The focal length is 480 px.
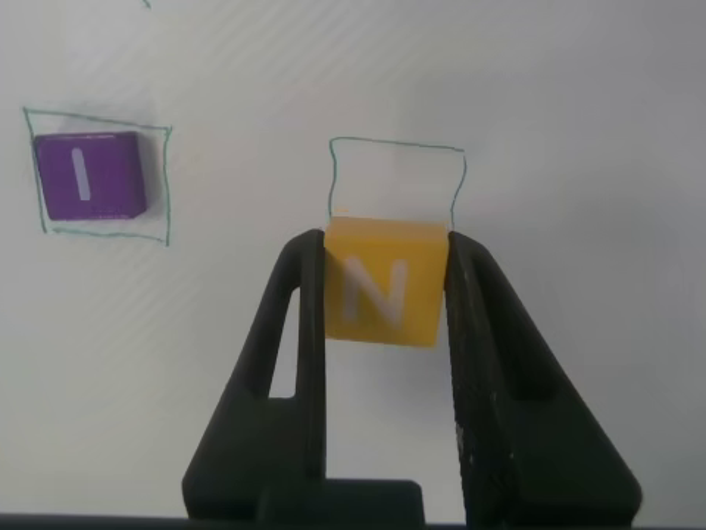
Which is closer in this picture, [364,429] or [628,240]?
[628,240]

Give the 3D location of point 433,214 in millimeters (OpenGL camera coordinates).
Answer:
(31, 20, -185)

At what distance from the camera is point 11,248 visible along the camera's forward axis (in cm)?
18.1

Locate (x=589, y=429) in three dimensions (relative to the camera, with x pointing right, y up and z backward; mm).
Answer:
(38, -26, -76)

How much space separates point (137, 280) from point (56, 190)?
0.144ft

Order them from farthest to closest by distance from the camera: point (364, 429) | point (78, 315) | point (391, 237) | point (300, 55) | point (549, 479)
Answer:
point (364, 429)
point (78, 315)
point (300, 55)
point (391, 237)
point (549, 479)

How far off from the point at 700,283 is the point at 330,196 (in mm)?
157

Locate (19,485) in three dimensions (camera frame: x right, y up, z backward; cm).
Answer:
(-15.3, -10.1, -21.3)

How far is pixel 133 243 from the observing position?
0.601ft

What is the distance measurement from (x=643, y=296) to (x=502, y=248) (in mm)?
65

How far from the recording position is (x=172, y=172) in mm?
176

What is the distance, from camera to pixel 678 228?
191 millimetres

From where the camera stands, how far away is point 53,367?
19.7 cm

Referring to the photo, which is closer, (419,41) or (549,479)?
(549,479)

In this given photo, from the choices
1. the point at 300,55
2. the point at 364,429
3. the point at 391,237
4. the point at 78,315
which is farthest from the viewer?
the point at 364,429

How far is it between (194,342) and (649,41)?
20.5 centimetres

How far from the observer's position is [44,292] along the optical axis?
187 mm

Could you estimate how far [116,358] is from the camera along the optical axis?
7.75 inches

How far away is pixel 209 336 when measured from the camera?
0.196 metres

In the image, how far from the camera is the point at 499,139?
178 millimetres

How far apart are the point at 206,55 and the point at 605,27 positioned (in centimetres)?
13.9

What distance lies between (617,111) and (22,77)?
0.213m

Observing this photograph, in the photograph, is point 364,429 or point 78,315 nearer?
point 78,315
